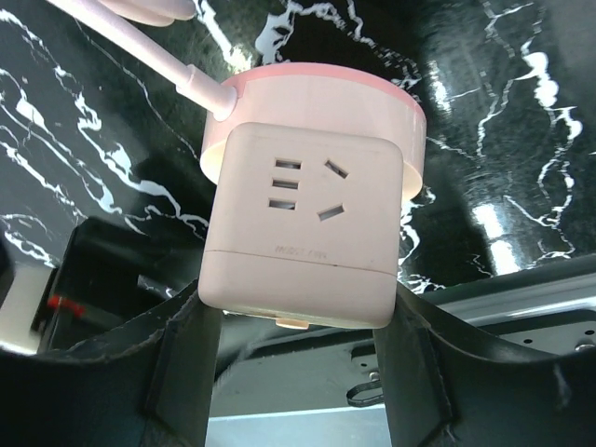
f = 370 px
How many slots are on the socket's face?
There are five slots on its face.
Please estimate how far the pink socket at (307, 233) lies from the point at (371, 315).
around 0.033m
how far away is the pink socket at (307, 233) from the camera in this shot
around 0.118m
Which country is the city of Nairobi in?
Nairobi is in Kenya.
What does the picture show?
A gripper holds a pale pink power socket block above a pink roll or ring and a cable on a black marble-patterned surface, with an open drawer below.
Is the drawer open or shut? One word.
Open
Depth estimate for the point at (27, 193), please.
around 0.288m
